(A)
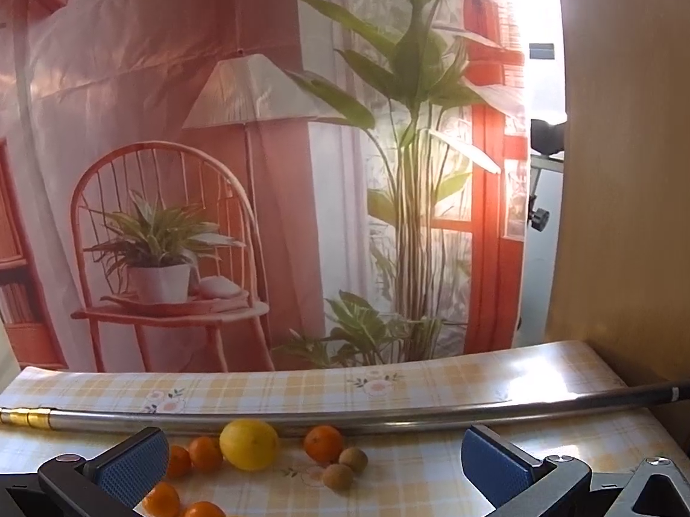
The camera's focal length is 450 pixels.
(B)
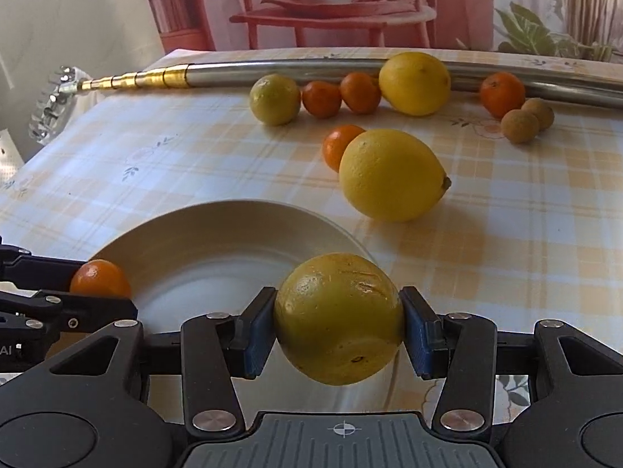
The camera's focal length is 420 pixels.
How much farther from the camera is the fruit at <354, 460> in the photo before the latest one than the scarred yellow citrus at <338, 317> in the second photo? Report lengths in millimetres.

313

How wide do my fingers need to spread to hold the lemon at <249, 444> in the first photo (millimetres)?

62

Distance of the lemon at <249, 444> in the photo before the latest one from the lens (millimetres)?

427

